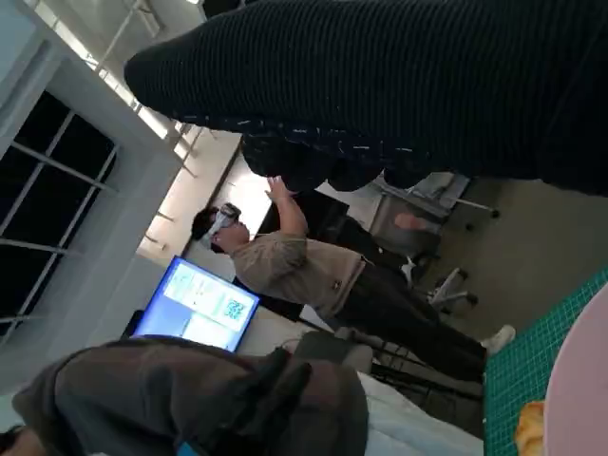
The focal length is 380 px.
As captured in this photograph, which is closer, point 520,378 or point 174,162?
point 520,378

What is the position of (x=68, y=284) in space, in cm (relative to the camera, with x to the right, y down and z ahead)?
(-198.5, 49.2, 322.4)

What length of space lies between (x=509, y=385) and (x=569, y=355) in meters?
0.202

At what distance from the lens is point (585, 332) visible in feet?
0.873

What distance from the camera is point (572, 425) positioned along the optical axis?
0.255 m

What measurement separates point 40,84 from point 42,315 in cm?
216.9

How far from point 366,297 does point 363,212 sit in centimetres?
282.1

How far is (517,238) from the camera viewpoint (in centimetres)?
231.2

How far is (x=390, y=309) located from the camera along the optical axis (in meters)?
1.644

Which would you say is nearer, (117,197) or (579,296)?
(579,296)

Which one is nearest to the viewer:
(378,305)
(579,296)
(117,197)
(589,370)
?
(589,370)

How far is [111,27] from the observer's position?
272.4 cm

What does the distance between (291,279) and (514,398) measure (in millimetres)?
1214

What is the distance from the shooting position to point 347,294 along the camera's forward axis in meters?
1.598

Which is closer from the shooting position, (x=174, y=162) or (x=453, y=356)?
(x=453, y=356)

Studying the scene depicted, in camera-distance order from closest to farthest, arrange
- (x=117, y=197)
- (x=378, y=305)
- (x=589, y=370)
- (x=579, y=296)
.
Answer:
(x=589, y=370), (x=579, y=296), (x=378, y=305), (x=117, y=197)

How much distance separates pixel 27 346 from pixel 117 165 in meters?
1.660

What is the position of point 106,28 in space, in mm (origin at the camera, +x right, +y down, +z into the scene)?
(-1404, -1422, 2723)

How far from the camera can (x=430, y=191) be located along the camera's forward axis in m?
3.102

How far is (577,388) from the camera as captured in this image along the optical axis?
10.32 inches

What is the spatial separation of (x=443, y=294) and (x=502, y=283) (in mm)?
579

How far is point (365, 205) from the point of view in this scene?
4.381 metres

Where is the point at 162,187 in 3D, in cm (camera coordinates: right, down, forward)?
(-127.3, -35.4, 346.9)
